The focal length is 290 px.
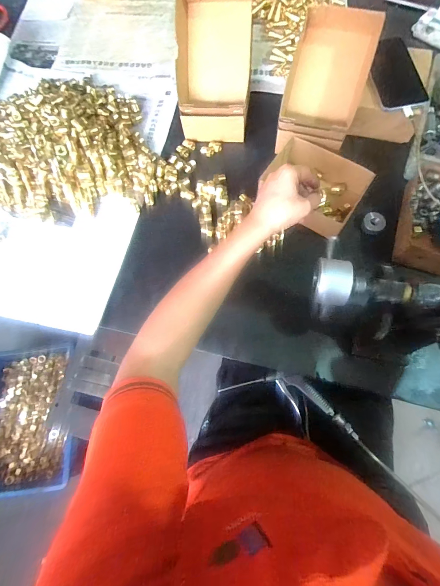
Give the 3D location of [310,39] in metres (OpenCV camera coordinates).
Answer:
(0.151, -0.424, 0.480)

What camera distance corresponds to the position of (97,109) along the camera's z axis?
1.880ft

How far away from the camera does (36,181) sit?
1.729ft

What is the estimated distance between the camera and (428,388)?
0.420 metres

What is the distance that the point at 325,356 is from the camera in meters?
0.434

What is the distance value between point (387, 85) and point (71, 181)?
601 mm

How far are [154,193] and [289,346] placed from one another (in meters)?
0.363

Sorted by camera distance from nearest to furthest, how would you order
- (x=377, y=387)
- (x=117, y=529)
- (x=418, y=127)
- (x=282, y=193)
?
(x=117, y=529), (x=282, y=193), (x=377, y=387), (x=418, y=127)

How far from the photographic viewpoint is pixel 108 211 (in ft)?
1.750

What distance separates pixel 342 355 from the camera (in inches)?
16.98

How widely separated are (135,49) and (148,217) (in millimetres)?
464

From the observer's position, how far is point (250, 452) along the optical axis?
469 millimetres

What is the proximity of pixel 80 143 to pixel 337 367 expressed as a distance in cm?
57.6

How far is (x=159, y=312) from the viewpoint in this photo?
313mm

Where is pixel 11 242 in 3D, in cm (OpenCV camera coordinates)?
(-36.8, -8.9, 50.5)

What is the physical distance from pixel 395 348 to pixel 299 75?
0.493 metres

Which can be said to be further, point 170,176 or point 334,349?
point 170,176

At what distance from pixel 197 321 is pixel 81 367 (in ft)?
1.605

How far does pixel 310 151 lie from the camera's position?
511mm

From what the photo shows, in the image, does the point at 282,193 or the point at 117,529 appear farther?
the point at 282,193

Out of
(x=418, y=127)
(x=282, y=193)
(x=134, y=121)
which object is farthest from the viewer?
(x=134, y=121)

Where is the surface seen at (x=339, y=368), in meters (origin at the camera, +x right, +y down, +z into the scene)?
(0.178, 0.113, 0.428)
